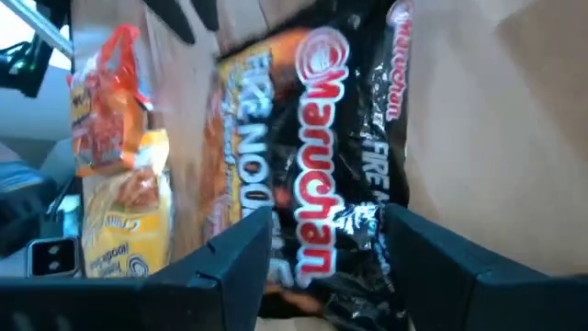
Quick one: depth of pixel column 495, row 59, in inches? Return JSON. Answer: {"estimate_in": 4.1}
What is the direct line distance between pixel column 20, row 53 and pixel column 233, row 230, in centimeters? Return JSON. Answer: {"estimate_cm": 77.1}
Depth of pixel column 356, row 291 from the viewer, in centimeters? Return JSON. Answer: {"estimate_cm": 11.1}
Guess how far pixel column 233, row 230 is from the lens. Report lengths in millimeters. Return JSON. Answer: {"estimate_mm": 82}
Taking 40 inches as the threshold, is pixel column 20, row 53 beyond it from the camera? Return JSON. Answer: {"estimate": false}
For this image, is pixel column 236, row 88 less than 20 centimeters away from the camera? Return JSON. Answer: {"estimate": true}
